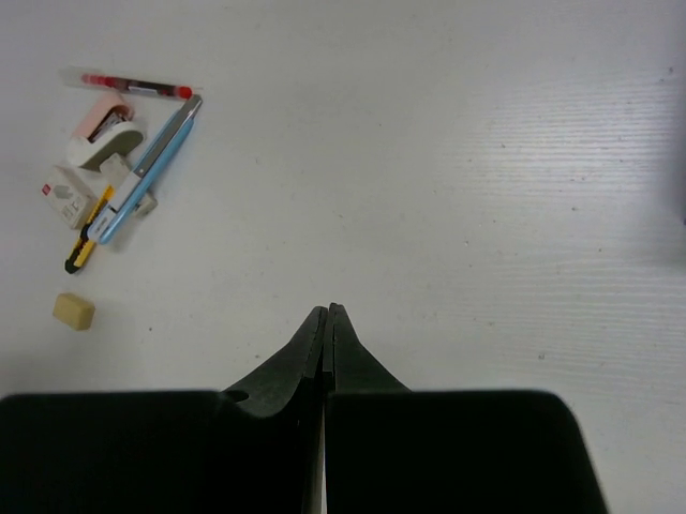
closer one? the spot at pixel <178, 227> / the spot at pixel <74, 492>
Answer in a sentence. Weighing the spot at pixel <178, 227> against the spot at pixel <74, 492> for camera distance, the nearer is the spot at pixel <74, 492>.
closer one? the spot at pixel <614, 55> / the tan eraser near <72, 311>
Answer in a sentence. Weighing the spot at pixel <614, 55> against the tan eraser near <72, 311> for camera distance, the nearer is the spot at pixel <614, 55>.
closer one? the spot at pixel <168, 70> / the spot at pixel <445, 260>
Answer in a sentence. Weighing the spot at pixel <168, 70> against the spot at pixel <445, 260> for camera distance, the nearer is the spot at pixel <445, 260>.
closer one? the spot at pixel <317, 321> / the spot at pixel <105, 322>
Answer in a sentence. Weighing the spot at pixel <317, 321> against the spot at pixel <105, 322> for camera distance, the nearer is the spot at pixel <317, 321>.
How much is the distance from the tan eraser near <72, 311> to the spot at pixel <74, 492>? Answer in a sentence. The estimated distance from the spot at pixel <74, 492> to the tan eraser near <72, 311> is 40.1 centimetres.
Distance of the spot at pixel <445, 260> relative to the spot at pixel <614, 55>? Answer in a sentence. The straight-line distance between the spot at pixel <614, 55> and the spot at pixel <445, 260> is 15.3 centimetres.
